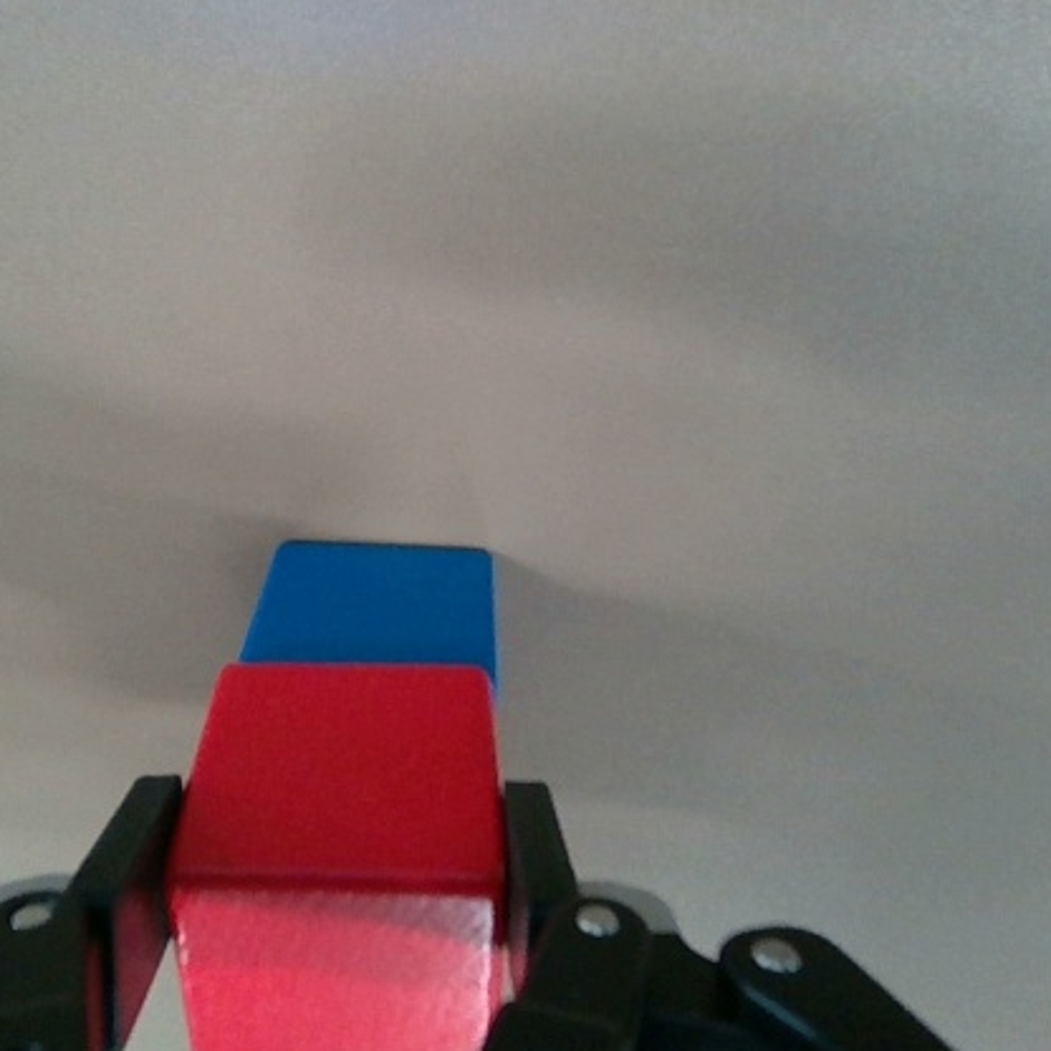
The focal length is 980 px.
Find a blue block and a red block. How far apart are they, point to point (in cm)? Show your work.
Blue block: at (370, 605), depth ≈ 20.4 cm
Red block: at (339, 842), depth ≈ 14.3 cm
Offset in the image plane ≈ 2.7 cm
Depth offset = 20.4 - 14.3 = 6.1 cm
Straight-line distance = sqrt(offset in the image plane^2 + depth offset^2) = sqrt(2.7^2 + 6.1^2) = 6.7 cm
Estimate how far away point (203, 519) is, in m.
0.224
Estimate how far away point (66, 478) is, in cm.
22.2
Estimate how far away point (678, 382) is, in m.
0.203
